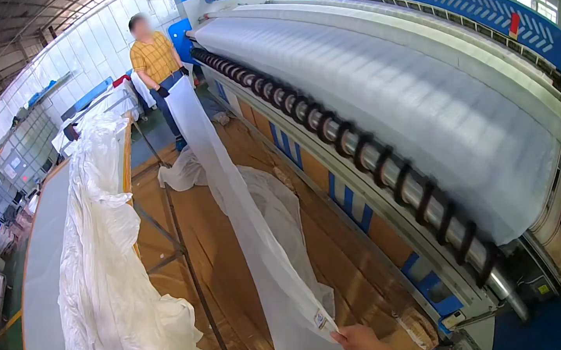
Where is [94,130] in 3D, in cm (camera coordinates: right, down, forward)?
(-145.5, -39.8, 145.2)

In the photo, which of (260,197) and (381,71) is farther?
(260,197)

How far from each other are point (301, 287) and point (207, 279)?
107.8 cm

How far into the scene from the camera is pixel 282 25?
120.4 centimetres

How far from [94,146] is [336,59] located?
61.87 inches

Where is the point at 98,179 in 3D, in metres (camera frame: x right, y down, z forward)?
(-0.946, -0.003, 0.992)

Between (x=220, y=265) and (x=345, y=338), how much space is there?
130.9 cm

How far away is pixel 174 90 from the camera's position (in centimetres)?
226.2

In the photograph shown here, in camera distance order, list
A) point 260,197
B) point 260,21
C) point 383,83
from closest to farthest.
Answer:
point 383,83
point 260,21
point 260,197

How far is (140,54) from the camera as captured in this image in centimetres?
186.0

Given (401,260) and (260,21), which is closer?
(401,260)

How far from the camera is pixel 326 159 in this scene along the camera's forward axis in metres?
1.46

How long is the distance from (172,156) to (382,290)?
2466 mm

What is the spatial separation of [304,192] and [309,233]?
35.7cm

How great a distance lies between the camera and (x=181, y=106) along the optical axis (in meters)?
2.28

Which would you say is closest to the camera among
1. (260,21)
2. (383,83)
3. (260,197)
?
(383,83)

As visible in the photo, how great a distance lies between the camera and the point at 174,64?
2.18m

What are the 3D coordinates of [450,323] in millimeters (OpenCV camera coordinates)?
(989, 813, 910)

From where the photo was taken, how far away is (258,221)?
48.99 inches

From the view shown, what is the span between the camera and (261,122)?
2.18m

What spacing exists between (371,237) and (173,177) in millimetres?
1921

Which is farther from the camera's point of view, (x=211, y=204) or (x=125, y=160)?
(x=211, y=204)

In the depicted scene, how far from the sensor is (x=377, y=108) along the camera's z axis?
25.91 inches
